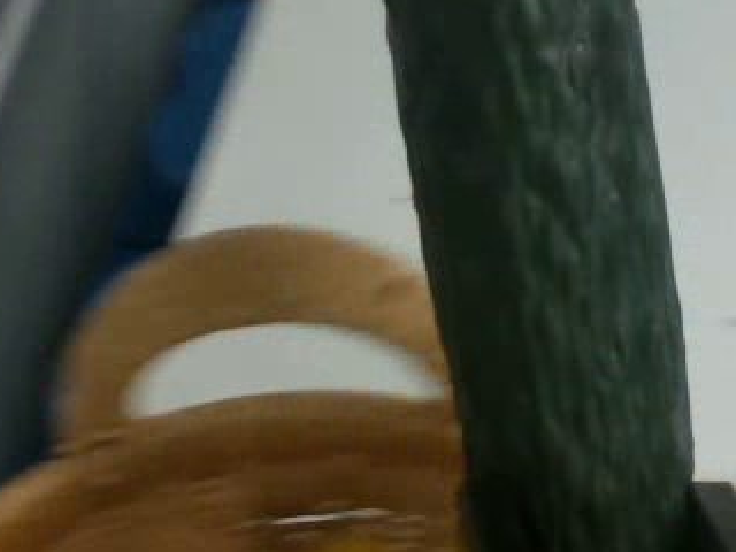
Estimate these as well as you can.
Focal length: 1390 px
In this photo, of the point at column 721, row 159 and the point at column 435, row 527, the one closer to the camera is the point at column 435, row 527.
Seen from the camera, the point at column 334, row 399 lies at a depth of 0.348 meters.
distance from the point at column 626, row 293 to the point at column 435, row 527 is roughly 0.208 meters
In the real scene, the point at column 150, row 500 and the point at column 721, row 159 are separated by 0.215 meters, point to point.
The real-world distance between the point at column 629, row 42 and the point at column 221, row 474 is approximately 0.221 meters.
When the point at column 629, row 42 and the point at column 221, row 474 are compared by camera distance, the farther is the point at column 221, row 474.
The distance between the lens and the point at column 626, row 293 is 0.159 meters.
